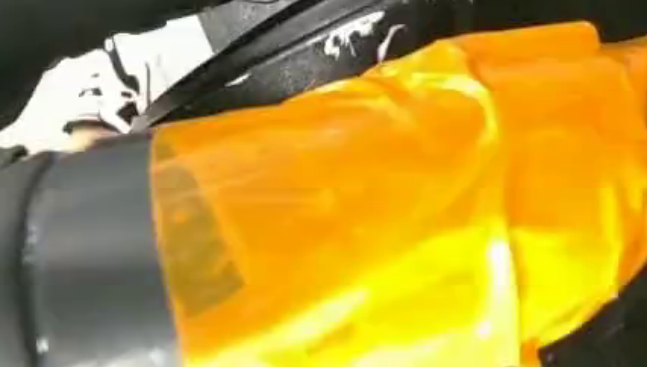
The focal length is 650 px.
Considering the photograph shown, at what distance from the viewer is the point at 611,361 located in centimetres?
8.2

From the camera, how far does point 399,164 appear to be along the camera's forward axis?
0.066 metres

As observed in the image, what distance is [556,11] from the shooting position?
0.087m

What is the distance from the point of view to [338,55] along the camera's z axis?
0.284 feet

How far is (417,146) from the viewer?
0.066 m

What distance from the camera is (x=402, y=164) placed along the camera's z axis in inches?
2.59

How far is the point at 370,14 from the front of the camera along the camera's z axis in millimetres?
86
